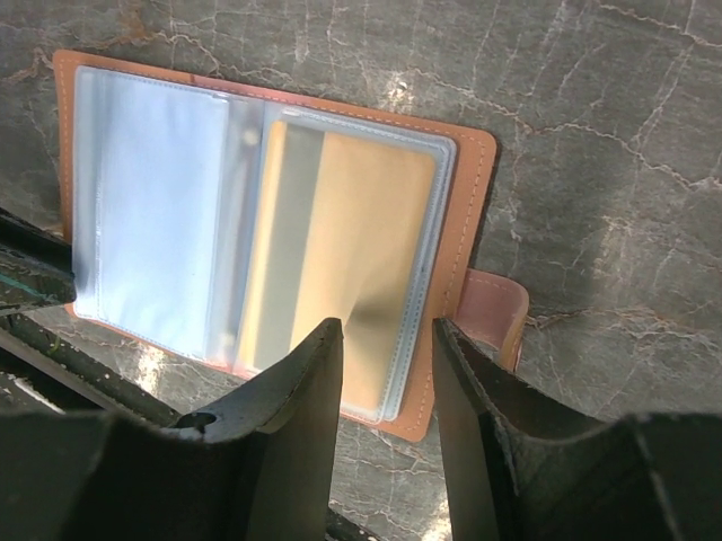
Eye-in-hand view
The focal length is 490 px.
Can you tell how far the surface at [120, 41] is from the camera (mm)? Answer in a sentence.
It's 176 millimeters away.

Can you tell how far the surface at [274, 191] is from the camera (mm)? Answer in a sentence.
It's 158 millimeters away.

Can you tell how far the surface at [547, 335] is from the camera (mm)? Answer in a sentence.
It's 145 millimeters away.

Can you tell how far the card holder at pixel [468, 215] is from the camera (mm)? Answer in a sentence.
It's 143 millimeters away.

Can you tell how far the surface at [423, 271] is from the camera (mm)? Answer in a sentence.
It's 150 millimeters away.

